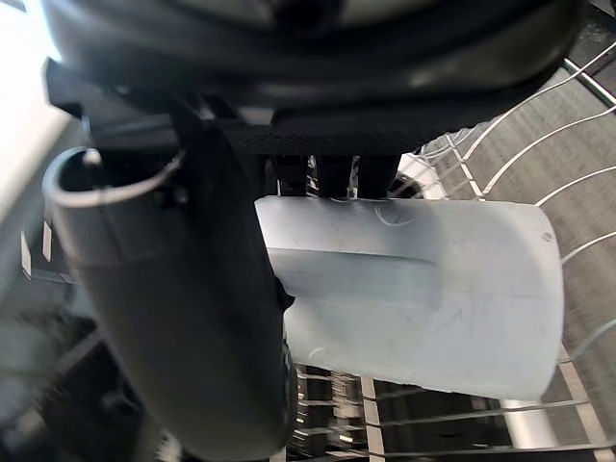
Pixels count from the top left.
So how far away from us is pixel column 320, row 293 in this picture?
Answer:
3.7in
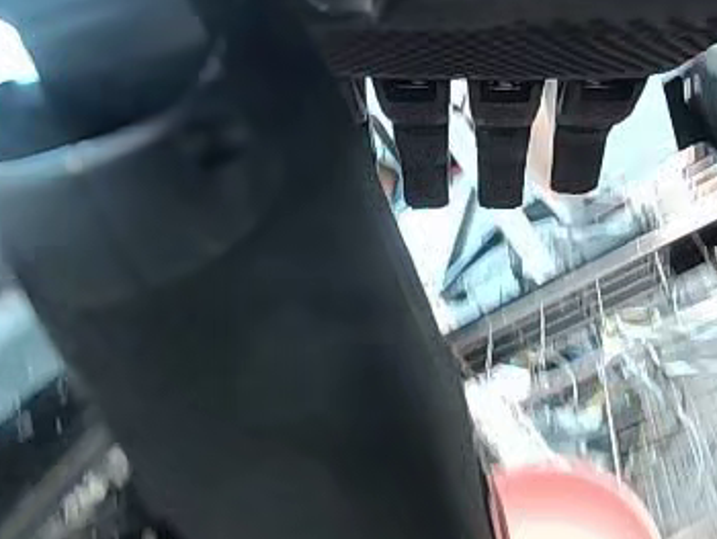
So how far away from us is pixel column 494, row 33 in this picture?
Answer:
2.5in
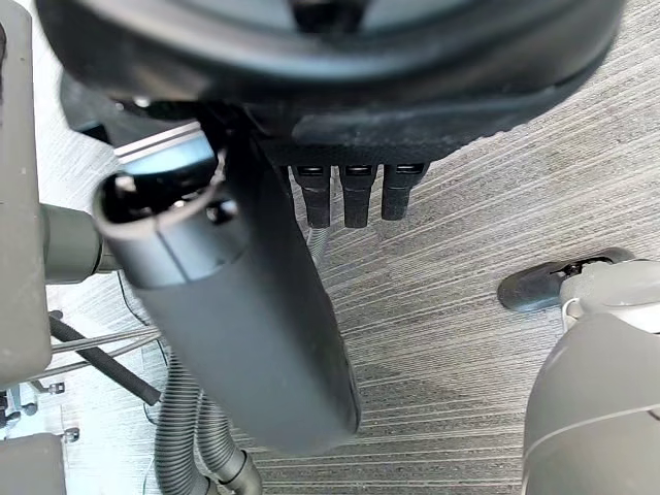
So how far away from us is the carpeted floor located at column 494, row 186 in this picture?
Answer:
23.2in
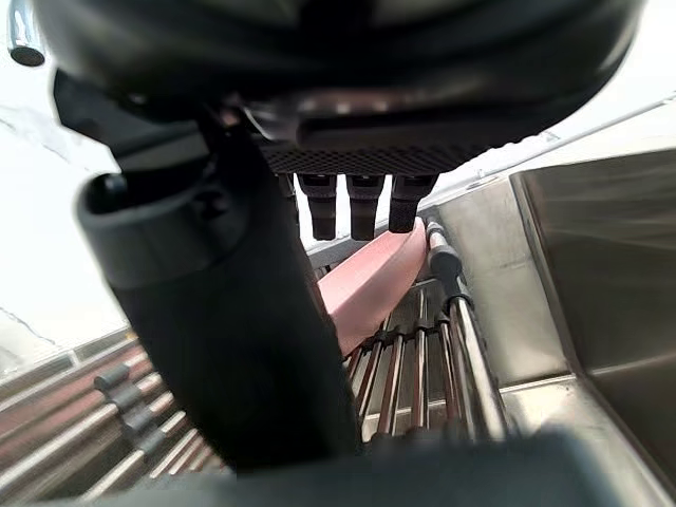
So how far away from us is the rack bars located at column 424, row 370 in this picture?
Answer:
3.7in
